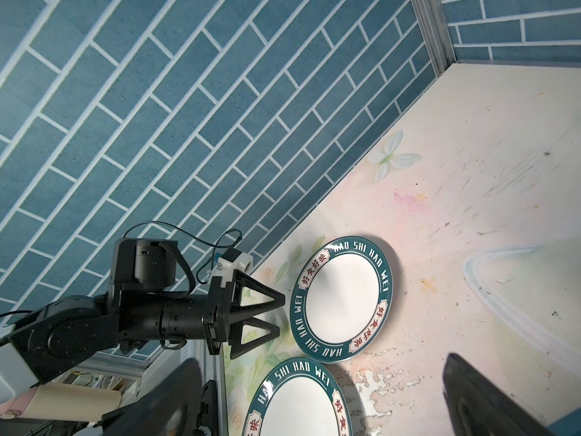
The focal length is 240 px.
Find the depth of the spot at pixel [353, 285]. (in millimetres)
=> 366
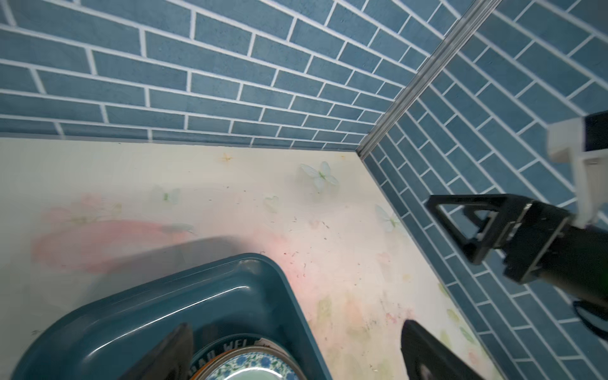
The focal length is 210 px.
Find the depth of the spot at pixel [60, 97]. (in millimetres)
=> 317
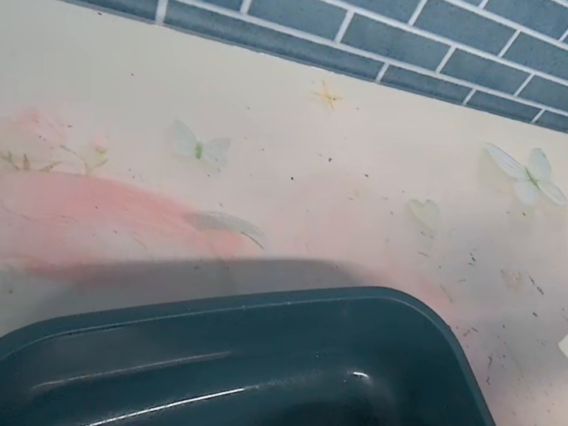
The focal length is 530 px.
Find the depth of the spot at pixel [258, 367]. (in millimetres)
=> 316
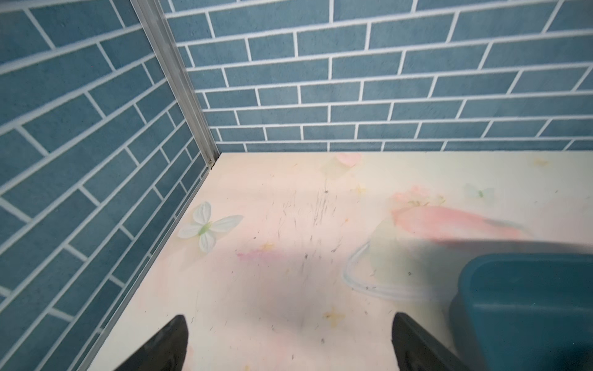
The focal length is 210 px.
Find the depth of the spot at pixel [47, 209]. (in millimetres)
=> 263
